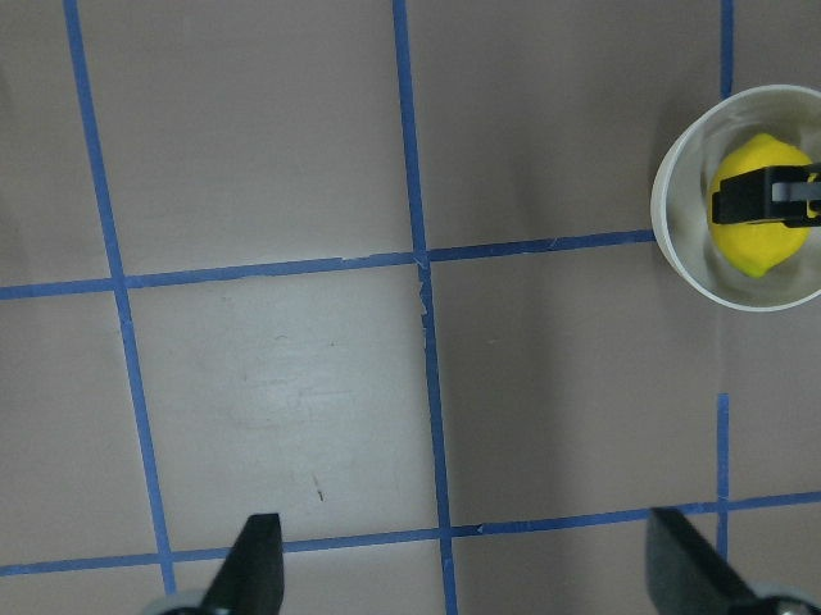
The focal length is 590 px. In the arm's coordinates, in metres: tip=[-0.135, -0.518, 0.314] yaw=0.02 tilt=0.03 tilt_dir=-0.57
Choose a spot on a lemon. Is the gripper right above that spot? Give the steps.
Lemon: at (753, 249)
Spot straight below the gripper: (421, 328)
Offset right in the picture ≈ 0.233 m
Offset up in the picture ≈ 0.060 m
Picture right, in the arm's axes = (cos(yaw), sin(yaw)) = (cos(0.02), sin(0.02)) = (1.000, 0.020)
Picture up, in the arm's axes = (-sin(yaw), cos(yaw)) = (-0.020, 1.000)
Move = offset right × picture right + offset up × picture up = 0.233 × (1.000, 0.020) + 0.060 × (-0.020, 1.000) = (0.232, 0.065) m
Goal = tip + move = (-0.135, -0.518) + (0.232, 0.065) = (0.097, -0.453) m
Distance to move = √(0.232² + 0.065²) = 0.241 m
Lined up (within 0.02 m)? 0.241 ≥ 0.02, so no
